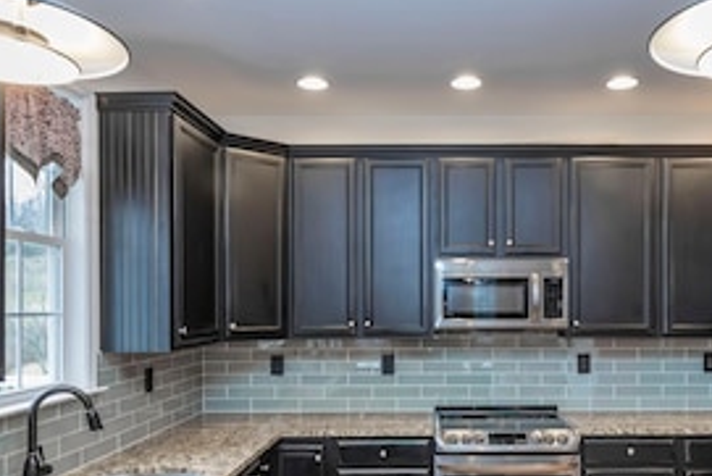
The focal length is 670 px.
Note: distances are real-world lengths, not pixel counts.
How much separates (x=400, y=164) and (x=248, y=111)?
3.08ft

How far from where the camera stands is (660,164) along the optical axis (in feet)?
11.9

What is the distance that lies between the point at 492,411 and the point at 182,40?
98.7 inches

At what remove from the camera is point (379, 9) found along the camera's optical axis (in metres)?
2.60

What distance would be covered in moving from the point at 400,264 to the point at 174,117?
1388mm

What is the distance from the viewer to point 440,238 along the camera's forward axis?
12.4 feet

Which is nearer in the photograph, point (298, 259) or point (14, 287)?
point (14, 287)

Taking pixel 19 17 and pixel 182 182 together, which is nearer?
pixel 19 17

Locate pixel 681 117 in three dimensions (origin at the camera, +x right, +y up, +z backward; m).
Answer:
(1.95, 0.71, -3.84)

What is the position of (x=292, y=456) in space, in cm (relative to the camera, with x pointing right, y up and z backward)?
(-31, -115, -348)

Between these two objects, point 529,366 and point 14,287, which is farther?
point 529,366

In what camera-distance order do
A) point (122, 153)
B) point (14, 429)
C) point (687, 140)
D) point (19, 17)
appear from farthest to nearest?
point (687, 140) → point (122, 153) → point (14, 429) → point (19, 17)

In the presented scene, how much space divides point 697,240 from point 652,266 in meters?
0.29

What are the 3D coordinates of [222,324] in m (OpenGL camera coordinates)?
(-0.67, -0.47, -3.59)

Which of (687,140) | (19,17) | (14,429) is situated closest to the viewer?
(19,17)

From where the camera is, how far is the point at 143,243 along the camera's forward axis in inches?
125

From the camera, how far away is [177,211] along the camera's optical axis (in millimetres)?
3223

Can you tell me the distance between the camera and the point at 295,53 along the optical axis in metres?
3.10

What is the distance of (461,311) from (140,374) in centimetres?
167

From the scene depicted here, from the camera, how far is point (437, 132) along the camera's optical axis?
4078 mm

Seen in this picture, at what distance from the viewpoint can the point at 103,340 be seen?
3.10m

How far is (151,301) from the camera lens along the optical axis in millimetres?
3107

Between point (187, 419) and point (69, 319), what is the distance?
1.09 meters
